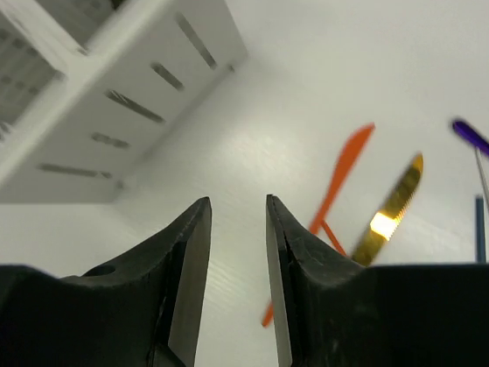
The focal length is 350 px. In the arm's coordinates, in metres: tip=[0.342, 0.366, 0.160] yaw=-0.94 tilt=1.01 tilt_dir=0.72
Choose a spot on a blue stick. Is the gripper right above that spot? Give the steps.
Blue stick: pixel (480, 229)
Spot straight below the gripper: (271, 203)
Error right in the image: about 0.163 m
Error up in the image: about -0.023 m
Image right, in the arm's axes = (cos(yaw), sin(yaw)) = (cos(-0.94), sin(-0.94)) = (0.590, -0.808)
Image up, in the arm's axes = (-sin(yaw), cos(yaw)) = (0.808, 0.590)
Move = error right * image right + error up * image up = 0.163 * (0.590, -0.808) + (-0.023) * (0.808, 0.590) = (0.078, -0.145) m
Target = tip + move = (0.342, 0.366) + (0.078, -0.145) = (0.420, 0.221) m
Length of the move = sqrt(0.078^2 + (-0.145)^2) = 0.165 m
Lined up (within 0.02 m)? 0.165 >= 0.02, so no
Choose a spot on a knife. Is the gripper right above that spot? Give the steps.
Knife: pixel (387, 218)
Spot straight below the gripper: (271, 203)
Error right in the image: about 0.094 m
Error up in the image: about -0.014 m
Image right, in the arm's axes = (cos(yaw), sin(yaw)) = (cos(-0.94), sin(-0.94)) = (0.590, -0.808)
Image up, in the arm's axes = (-sin(yaw), cos(yaw)) = (0.808, 0.590)
Move = error right * image right + error up * image up = 0.094 * (0.590, -0.808) + (-0.014) * (0.808, 0.590) = (0.044, -0.084) m
Target = tip + move = (0.342, 0.366) + (0.044, -0.084) = (0.386, 0.282) m
Length of the move = sqrt(0.044^2 + (-0.084)^2) = 0.095 m
Lined up (within 0.02 m)? 0.095 >= 0.02, so no
